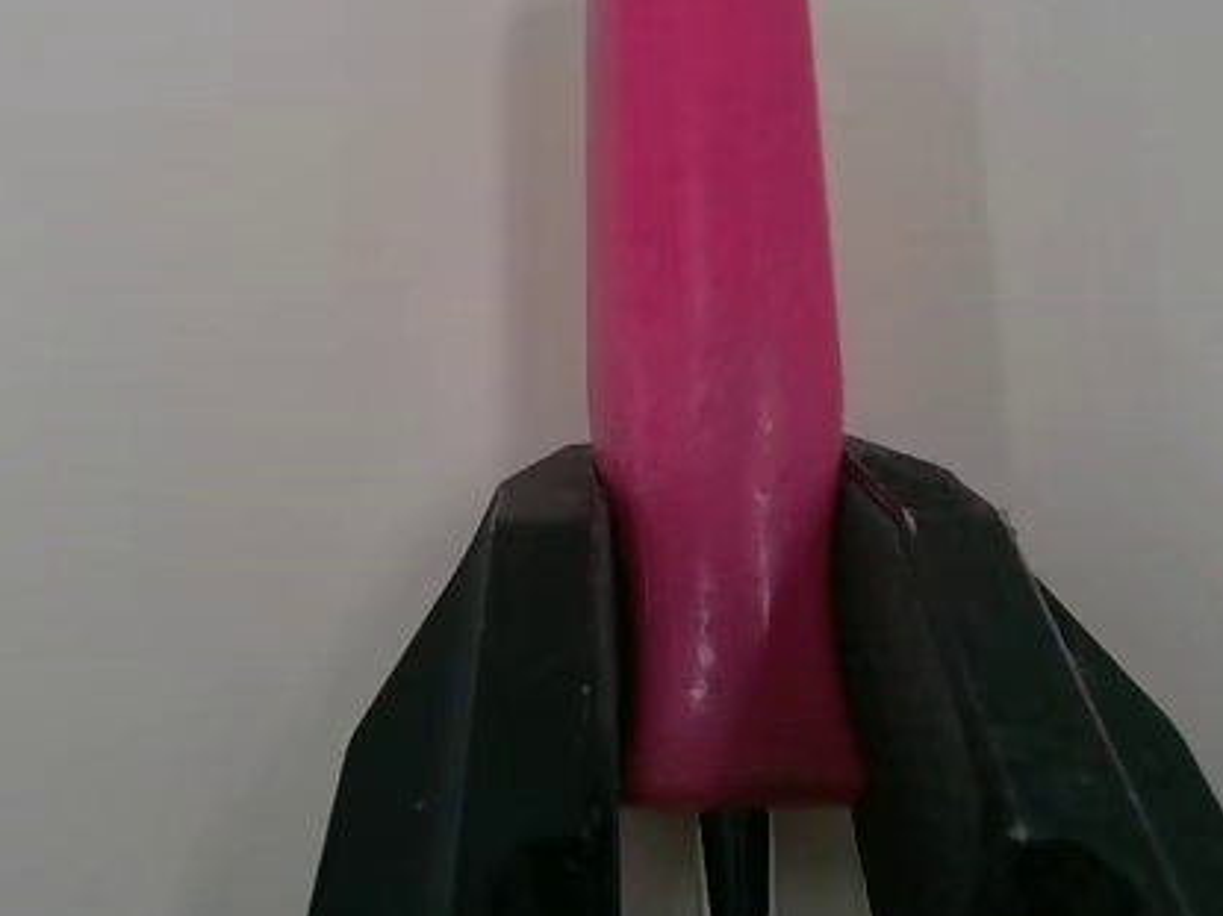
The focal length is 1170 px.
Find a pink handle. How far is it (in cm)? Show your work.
Pixel: (711, 260)
Edges: (592, 331), (836, 317)
Size in the image = √((836 − 592)² + (331 − 317)²) = 244 px
True size ≈ 1.9 cm
Distance = focal length × true size / size in the image = 1170 × 1.9 / 244 = 9.1 cm
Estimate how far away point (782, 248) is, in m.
0.091
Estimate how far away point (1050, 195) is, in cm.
12.1
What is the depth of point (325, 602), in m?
0.100
